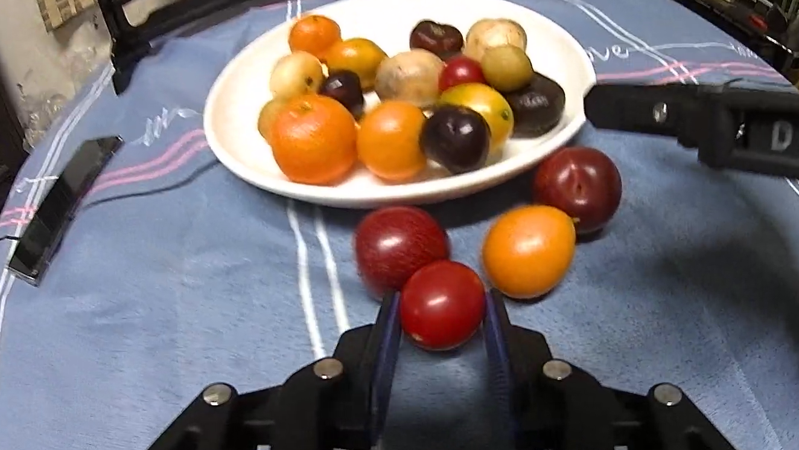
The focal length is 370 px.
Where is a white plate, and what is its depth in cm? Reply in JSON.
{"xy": [385, 19], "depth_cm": 30.1}
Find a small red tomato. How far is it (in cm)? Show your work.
Pixel: (442, 302)
Edges: (442, 260), (442, 350)
Apparent span = 350 − 260 = 90 px
Actual span ≈ 2.8 cm
Distance = focal length × actual span / apparent span = 370 × 2.8 / 90 = 11.5 cm
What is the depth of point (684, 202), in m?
0.17
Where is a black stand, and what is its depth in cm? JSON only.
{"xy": [197, 2], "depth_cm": 35.8}
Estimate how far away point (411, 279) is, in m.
0.12
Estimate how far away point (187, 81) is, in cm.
28.4
